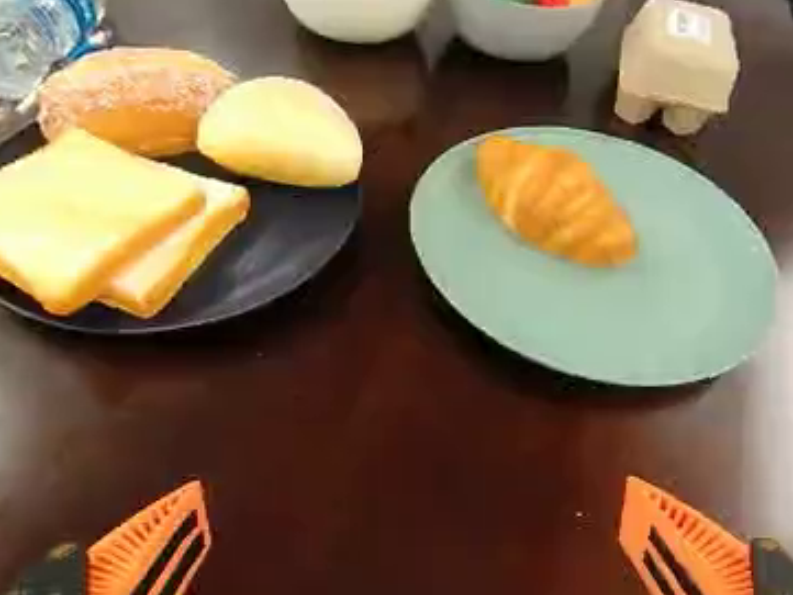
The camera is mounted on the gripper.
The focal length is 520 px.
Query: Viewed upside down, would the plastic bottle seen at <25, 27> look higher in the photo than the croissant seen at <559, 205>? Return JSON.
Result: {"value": "no"}
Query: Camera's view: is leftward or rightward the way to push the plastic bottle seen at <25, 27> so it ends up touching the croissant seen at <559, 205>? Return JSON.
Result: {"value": "rightward"}
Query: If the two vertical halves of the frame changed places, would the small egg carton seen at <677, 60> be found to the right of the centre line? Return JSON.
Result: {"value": "no"}
